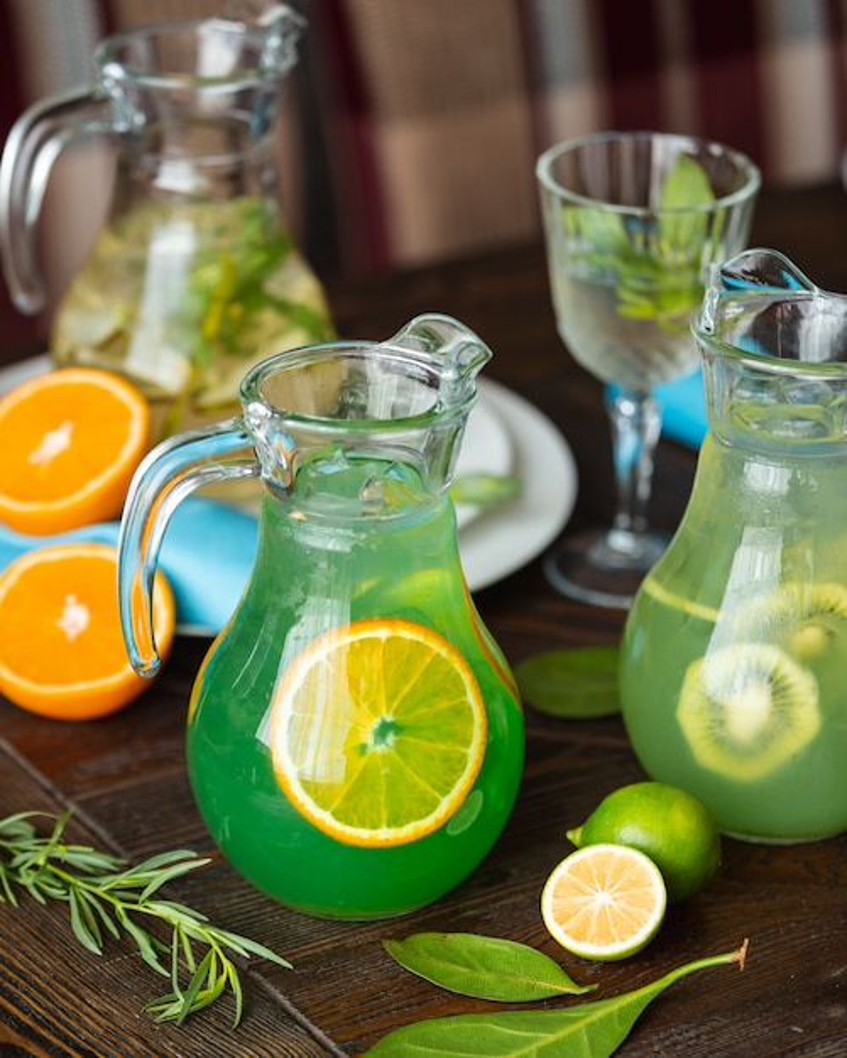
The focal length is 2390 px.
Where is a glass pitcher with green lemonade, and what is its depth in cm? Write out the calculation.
Location: (344, 631)
Edges: (328, 347), (359, 915)
Span in pixels = √((359 - 328)² + (915 - 347)²) = 569 px
Real span ≈ 17.4 cm
Depth = focal length · real span / span in pixels = 2390 · 17.4 / 569 = 73.1 cm
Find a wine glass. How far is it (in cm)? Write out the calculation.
Location: (634, 308)
Edges: (604, 602), (651, 132)
Span in pixels = √((651 - 604)² + (602 - 132)²) = 472 px
Real span ≈ 18.5 cm
Depth = focal length · real span / span in pixels = 2390 · 18.5 / 472 = 93.7 cm
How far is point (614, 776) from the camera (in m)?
0.831
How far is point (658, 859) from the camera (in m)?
0.747
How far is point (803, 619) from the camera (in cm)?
75.5
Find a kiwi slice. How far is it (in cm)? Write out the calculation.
Location: (748, 708)
Edges: (683, 729), (817, 687)
Span in pixels = √((817 - 683)² + (729 - 687)²) = 140 px
Real span ≈ 4.5 cm
Depth = focal length · real span / span in pixels = 2390 · 4.5 / 140 = 76.8 cm
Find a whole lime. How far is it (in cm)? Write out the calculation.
Location: (658, 832)
Edges: (599, 805), (719, 861)
Span in pixels = √((719 - 599)² + (861 - 805)²) = 132 px
Real span ≈ 4.2 cm
Depth = focal length · real span / span in pixels = 2390 · 4.2 / 132 = 76.0 cm
